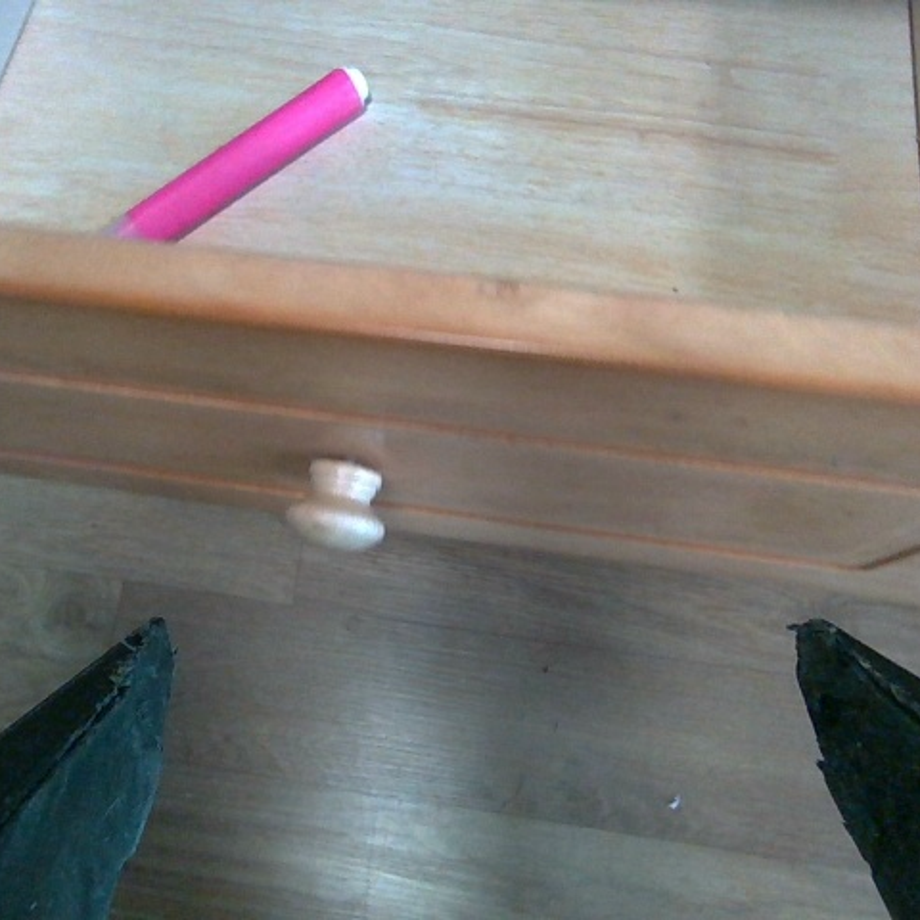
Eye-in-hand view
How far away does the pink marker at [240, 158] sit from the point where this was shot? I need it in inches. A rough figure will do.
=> 10 inches
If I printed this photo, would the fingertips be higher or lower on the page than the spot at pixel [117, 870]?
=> Higher
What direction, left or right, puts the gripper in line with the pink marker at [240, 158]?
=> Left
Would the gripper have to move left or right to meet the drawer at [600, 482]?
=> Right
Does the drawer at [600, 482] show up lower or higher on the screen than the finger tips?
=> Higher
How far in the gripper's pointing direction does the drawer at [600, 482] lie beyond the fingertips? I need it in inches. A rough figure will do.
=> 3 inches
